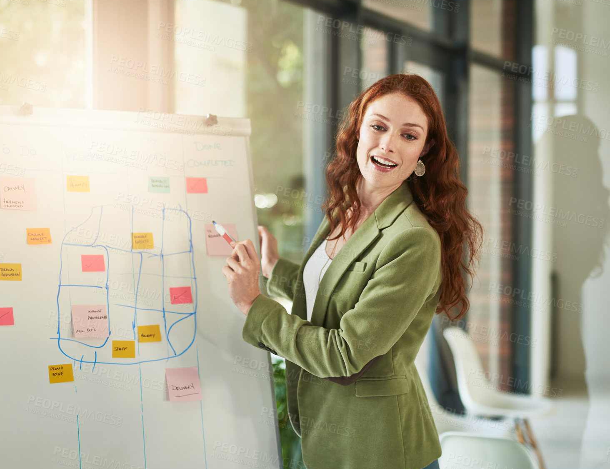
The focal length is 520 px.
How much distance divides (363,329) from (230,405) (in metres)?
0.50

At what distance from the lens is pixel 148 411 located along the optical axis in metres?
1.37

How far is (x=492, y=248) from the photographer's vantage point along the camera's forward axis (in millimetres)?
3824

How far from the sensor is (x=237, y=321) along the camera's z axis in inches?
59.3

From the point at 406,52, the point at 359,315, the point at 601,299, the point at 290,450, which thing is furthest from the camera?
the point at 406,52

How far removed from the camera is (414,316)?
1275mm

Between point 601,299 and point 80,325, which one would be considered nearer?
point 80,325

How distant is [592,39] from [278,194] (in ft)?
6.26

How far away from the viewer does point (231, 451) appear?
4.73ft

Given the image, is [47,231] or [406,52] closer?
[47,231]

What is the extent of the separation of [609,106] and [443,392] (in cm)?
211

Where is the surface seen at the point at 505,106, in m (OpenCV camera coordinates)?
(1.44, -0.92, 3.78)

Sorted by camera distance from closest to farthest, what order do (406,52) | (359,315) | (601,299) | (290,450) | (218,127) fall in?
(359,315), (218,127), (290,450), (601,299), (406,52)

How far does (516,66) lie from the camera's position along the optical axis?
3.70m

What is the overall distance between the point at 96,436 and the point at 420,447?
0.82 meters

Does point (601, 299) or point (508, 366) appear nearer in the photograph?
point (601, 299)

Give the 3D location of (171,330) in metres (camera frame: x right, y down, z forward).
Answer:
(-0.36, 0.26, 1.43)

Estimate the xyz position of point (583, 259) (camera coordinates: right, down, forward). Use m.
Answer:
(1.57, 0.14, 2.97)

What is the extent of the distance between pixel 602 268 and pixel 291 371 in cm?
211

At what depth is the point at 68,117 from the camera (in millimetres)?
1419

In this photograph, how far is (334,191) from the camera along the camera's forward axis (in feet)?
5.12

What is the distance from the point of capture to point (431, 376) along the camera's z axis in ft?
12.4

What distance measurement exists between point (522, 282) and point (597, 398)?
3.41 feet
